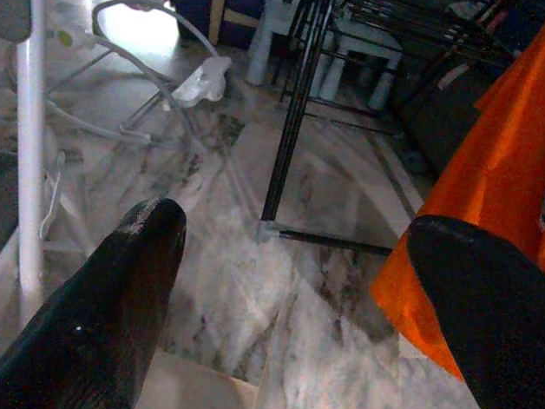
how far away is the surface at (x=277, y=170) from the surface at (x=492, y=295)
Approx. 760 mm.
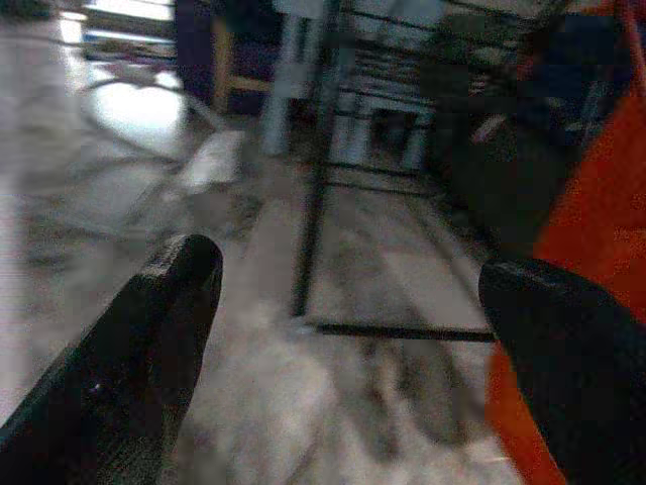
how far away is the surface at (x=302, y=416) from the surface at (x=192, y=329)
Approx. 780 mm.
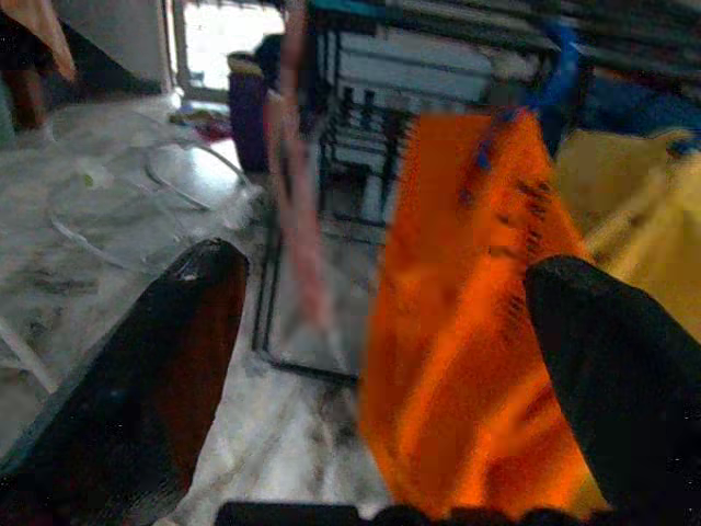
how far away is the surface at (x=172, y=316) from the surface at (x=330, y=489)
Approx. 885 mm.
